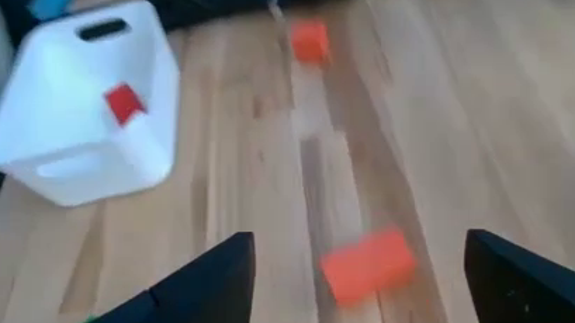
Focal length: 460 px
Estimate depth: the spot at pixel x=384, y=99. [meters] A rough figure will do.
~0.44 m

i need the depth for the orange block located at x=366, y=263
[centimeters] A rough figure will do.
~31 cm

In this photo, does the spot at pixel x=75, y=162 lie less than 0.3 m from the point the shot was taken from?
No

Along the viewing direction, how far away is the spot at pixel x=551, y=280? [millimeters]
~74 mm

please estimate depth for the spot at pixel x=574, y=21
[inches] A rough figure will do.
~17 in

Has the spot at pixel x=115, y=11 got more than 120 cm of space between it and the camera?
No

